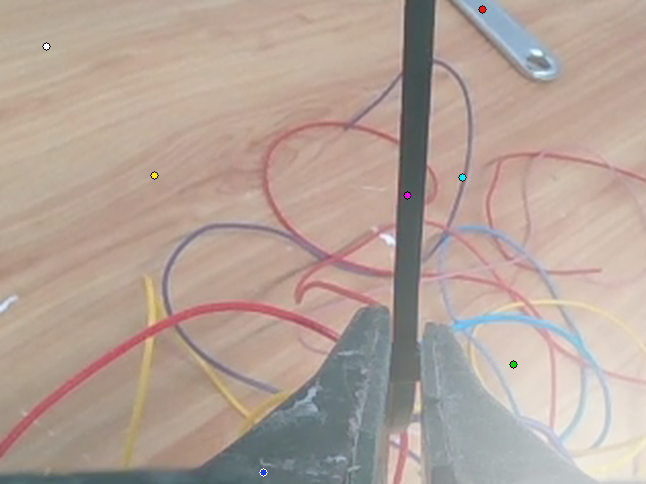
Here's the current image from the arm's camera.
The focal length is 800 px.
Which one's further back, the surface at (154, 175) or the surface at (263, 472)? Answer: surface at (154, 175)
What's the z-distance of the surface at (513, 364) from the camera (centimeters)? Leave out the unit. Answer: 32.1
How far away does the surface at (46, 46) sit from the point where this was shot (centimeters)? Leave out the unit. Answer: 39.1
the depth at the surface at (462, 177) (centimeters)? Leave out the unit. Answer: 38.9
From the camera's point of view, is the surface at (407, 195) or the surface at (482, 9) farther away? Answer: surface at (482, 9)
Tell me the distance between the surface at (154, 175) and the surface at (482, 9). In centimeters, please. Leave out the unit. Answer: 24.8
